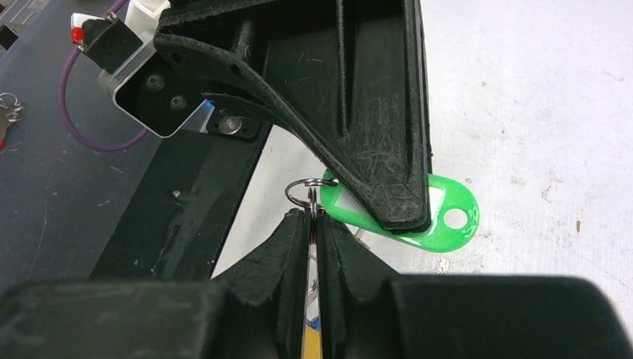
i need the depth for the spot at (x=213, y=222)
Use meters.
Its depth is about 0.412m.
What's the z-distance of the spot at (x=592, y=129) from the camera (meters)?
Roughly 0.398m from the viewpoint.
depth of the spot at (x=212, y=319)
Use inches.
It's about 1.5in away.
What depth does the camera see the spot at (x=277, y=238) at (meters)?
The spot at (x=277, y=238) sits about 0.108m away.
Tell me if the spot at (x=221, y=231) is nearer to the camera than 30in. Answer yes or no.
yes
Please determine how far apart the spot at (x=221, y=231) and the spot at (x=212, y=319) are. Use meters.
Straight line: 0.383m.
